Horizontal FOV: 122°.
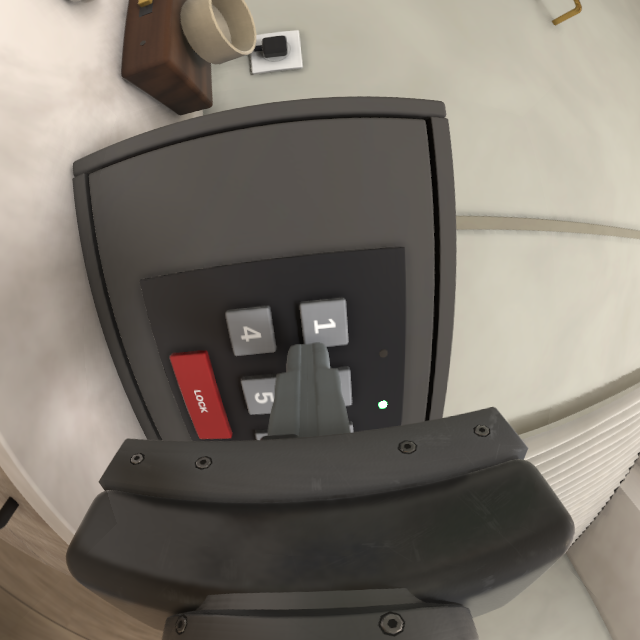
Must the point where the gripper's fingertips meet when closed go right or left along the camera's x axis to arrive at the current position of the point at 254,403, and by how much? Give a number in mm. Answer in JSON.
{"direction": "left", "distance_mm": 37}

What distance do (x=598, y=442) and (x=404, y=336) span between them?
3.331ft

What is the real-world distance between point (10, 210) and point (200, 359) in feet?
0.478

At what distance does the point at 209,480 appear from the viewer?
0.060 metres

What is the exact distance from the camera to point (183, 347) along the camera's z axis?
0.176m

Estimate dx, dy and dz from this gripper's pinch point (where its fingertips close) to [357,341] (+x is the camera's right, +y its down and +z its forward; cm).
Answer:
(2.9, -0.9, 1.9)

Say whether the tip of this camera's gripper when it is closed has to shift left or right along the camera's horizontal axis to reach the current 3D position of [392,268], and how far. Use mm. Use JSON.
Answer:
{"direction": "right", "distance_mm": 47}

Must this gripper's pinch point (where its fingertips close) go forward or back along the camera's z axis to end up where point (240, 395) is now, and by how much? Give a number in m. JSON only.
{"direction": "forward", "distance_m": 0.028}

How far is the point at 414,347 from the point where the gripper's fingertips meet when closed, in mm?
72

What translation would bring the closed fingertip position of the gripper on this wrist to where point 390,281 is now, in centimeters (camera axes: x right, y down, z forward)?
(4.7, -4.4, 0.6)

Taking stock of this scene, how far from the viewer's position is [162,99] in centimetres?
23.3

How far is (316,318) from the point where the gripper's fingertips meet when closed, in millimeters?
24

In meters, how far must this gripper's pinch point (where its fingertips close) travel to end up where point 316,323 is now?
0.021

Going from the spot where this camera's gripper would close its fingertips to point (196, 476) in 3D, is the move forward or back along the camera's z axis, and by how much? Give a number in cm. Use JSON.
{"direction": "back", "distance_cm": 10.1}

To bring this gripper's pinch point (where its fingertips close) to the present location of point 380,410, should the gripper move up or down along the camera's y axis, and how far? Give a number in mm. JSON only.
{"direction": "down", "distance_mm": 42}

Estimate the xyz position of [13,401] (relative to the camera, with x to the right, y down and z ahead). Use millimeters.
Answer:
(-148, 39, 87)

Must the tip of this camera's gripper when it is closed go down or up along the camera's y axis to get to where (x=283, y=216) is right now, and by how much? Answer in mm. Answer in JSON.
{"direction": "up", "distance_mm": 78}

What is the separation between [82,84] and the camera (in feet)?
0.390

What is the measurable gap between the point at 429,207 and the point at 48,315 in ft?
0.747

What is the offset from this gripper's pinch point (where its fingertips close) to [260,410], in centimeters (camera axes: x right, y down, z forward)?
(-3.3, 3.8, 2.7)
